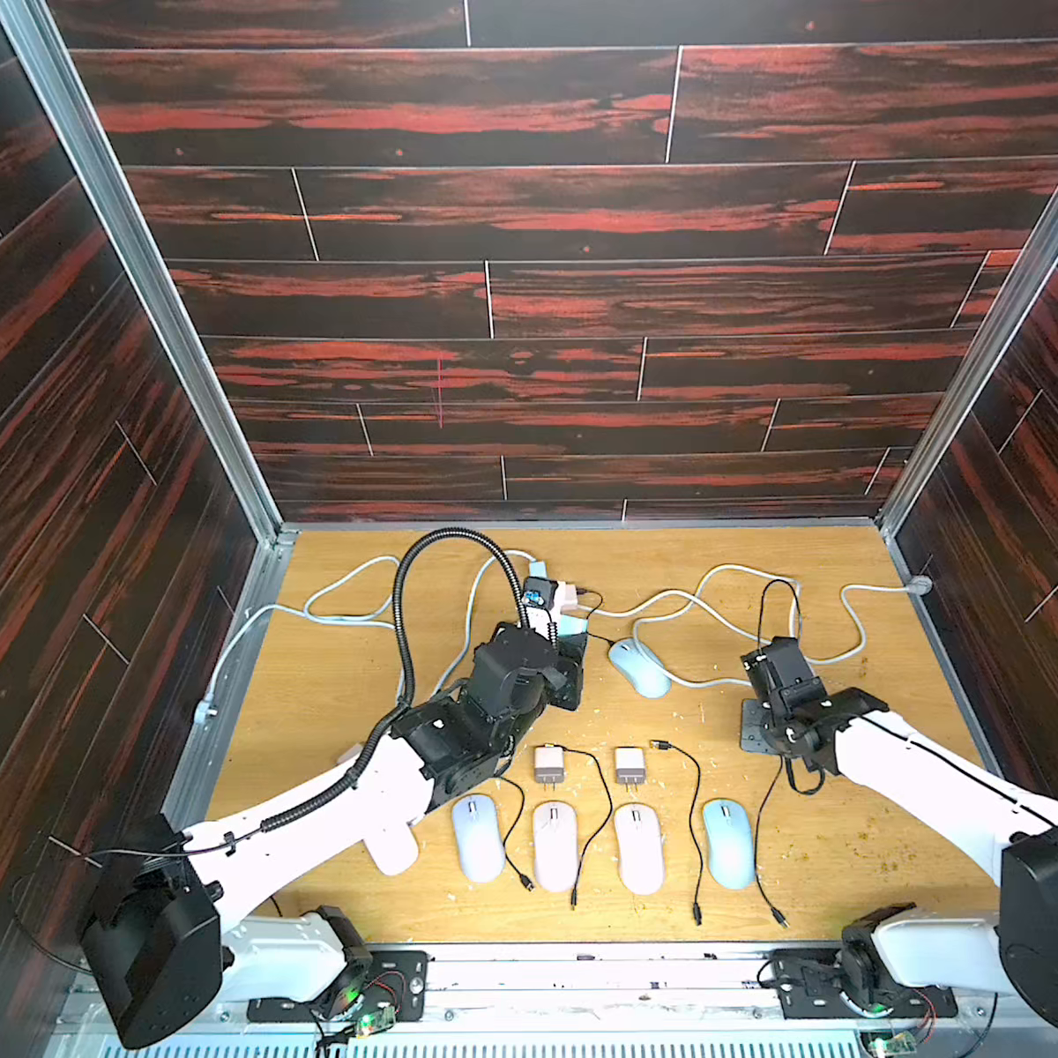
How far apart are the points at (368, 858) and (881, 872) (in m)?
0.666
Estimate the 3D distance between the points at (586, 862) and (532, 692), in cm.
37.3
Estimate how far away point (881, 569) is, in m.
1.185
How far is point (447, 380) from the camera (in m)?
1.003
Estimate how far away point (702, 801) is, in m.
0.886
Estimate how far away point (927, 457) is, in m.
1.115
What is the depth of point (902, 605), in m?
1.121
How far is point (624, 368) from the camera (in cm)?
97.8
